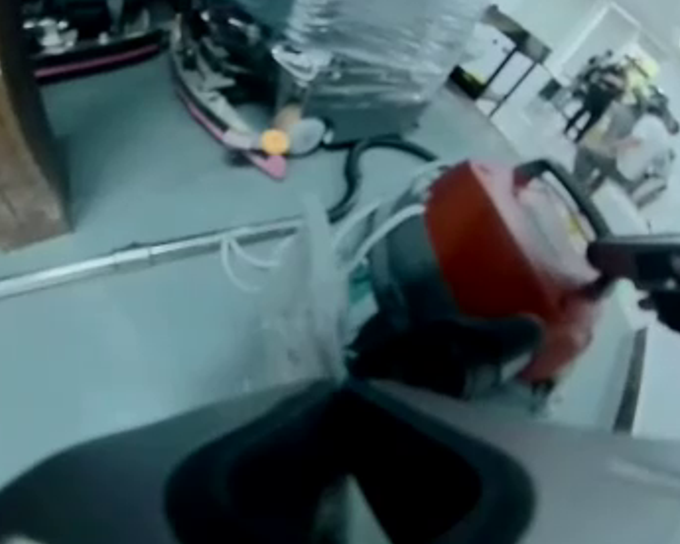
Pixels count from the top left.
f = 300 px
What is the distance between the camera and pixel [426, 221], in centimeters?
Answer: 23.0 cm
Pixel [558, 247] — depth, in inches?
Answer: 8.3 in
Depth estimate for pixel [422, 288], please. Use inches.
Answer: 8.9 in
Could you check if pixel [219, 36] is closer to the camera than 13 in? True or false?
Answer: false
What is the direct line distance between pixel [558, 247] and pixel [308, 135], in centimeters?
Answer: 62.9 cm
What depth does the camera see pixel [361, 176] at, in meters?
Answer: 0.779 m
